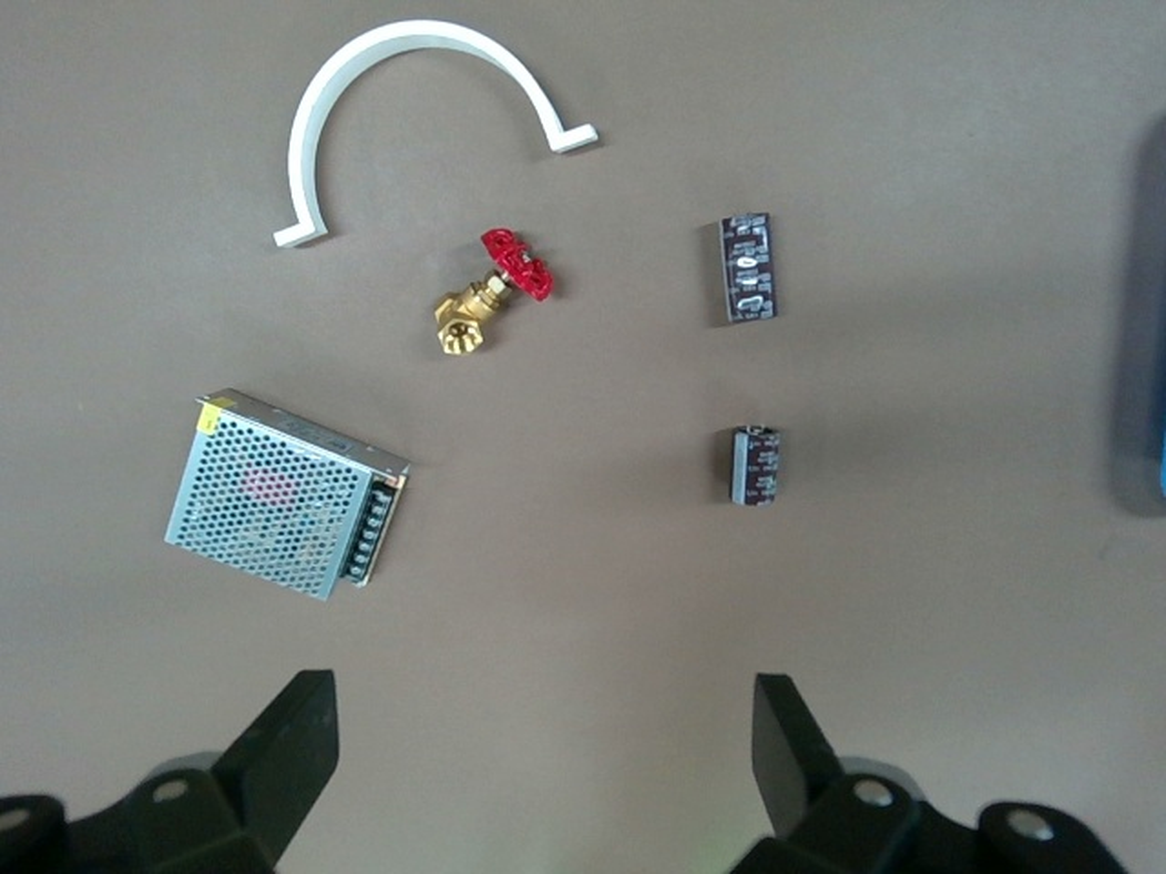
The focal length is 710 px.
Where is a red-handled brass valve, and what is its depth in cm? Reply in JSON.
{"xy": [463, 310], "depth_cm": 42.0}
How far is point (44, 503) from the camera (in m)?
0.482
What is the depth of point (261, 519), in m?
0.450
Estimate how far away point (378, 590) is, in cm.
49.8
